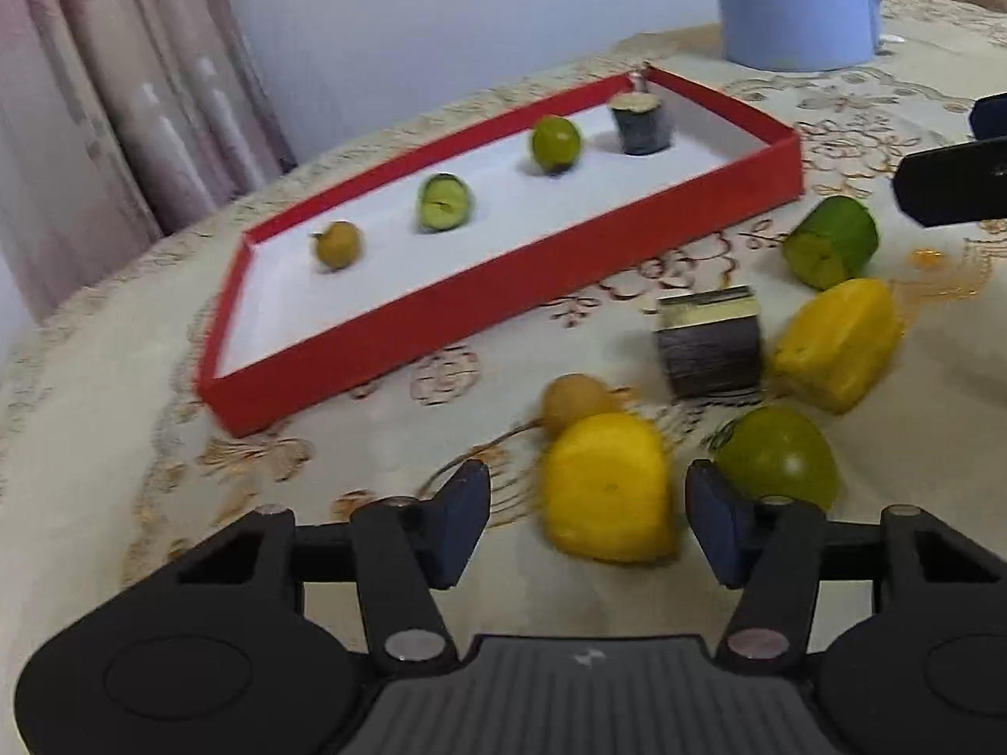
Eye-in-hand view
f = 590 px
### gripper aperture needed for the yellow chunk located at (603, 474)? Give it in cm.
3.6

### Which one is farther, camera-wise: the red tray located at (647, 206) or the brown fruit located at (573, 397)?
red tray

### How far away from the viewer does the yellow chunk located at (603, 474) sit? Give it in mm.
157

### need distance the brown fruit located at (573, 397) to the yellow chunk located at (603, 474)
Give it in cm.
3.8

